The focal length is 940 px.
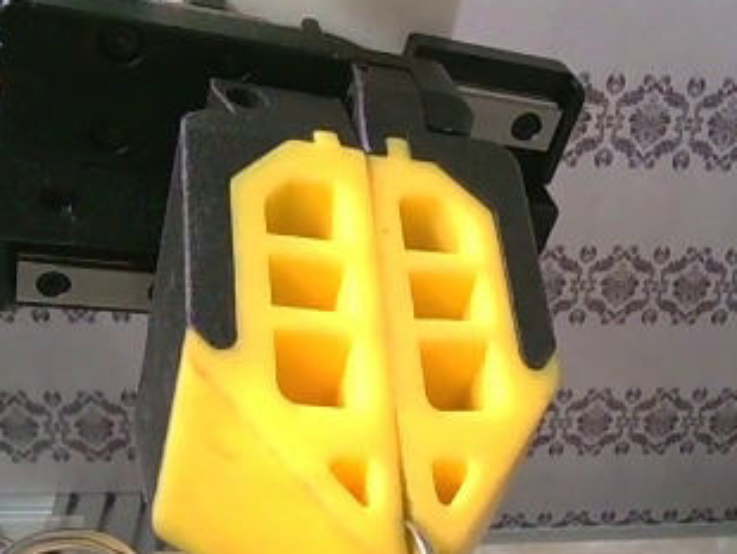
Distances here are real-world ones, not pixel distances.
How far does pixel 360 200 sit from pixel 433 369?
0.03 metres

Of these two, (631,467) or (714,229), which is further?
(631,467)

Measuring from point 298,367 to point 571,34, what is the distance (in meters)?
0.57

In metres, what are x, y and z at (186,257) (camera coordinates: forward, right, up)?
(0.116, -0.022, 0.002)

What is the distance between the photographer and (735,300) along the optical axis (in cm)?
74.9

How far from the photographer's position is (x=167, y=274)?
12.6cm

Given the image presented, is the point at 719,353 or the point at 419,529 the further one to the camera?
the point at 719,353

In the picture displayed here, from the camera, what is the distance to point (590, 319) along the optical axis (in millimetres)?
749

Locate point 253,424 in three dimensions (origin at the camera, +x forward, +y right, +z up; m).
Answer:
(0.107, -0.013, -0.017)

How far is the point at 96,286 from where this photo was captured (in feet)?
0.57

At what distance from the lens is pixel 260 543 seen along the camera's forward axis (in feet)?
0.37

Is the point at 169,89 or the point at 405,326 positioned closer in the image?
the point at 405,326

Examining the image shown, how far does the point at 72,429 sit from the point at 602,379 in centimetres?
43.7

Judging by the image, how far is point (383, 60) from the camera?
0.511 feet

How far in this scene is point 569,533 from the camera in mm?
795

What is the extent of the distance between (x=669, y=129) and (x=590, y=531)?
1.176 feet

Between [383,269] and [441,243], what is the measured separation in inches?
0.64

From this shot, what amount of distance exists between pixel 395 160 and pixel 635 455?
2.424 ft

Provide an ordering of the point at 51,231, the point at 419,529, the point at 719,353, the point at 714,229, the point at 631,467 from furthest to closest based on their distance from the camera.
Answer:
the point at 631,467 → the point at 719,353 → the point at 714,229 → the point at 51,231 → the point at 419,529

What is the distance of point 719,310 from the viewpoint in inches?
29.58

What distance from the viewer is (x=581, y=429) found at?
0.80m

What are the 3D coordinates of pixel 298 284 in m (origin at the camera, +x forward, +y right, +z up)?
(0.123, -0.009, -0.001)

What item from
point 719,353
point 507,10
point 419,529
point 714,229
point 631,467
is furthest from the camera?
point 631,467
